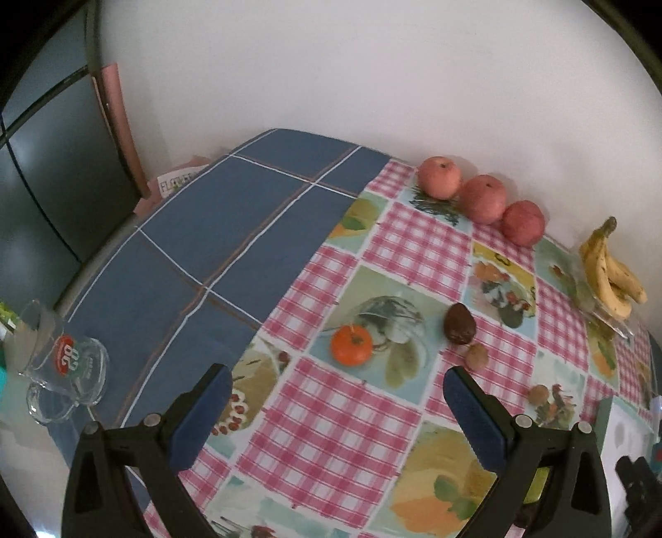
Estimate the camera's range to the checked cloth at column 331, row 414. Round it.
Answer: Approx. 8 inches
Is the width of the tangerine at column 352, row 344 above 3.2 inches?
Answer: No
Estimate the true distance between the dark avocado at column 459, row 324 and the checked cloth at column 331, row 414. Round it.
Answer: Approx. 6 inches
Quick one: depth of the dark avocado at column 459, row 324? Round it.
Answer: Approx. 9 inches
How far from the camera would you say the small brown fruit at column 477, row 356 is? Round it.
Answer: Approx. 8 inches
